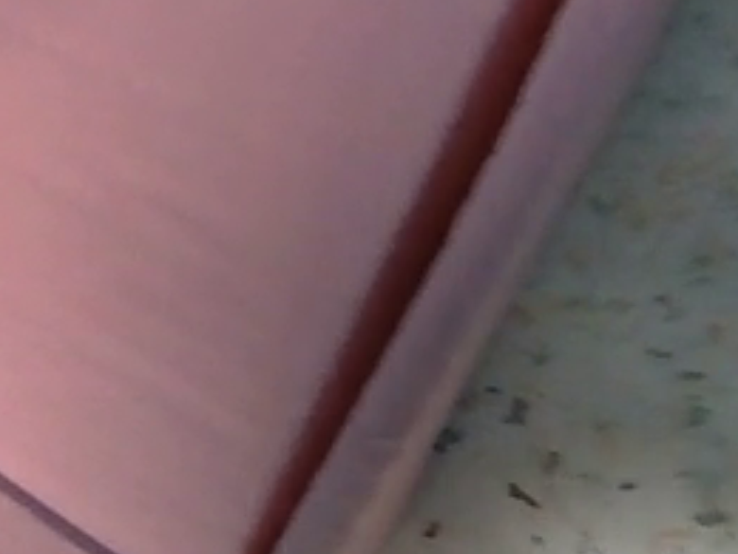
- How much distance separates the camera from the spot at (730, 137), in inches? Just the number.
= 5.1
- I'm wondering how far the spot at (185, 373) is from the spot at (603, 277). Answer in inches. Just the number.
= 2.0
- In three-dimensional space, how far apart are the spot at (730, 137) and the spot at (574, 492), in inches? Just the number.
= 1.7
